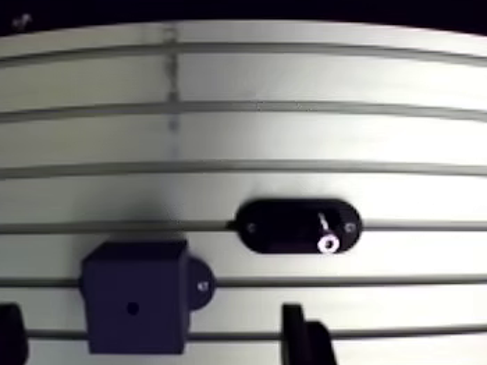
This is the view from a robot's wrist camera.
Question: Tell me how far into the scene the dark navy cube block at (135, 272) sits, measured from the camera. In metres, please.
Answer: Estimated at 0.387 m.

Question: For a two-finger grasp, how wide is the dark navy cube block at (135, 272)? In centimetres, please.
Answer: I'd estimate 7.8 cm.

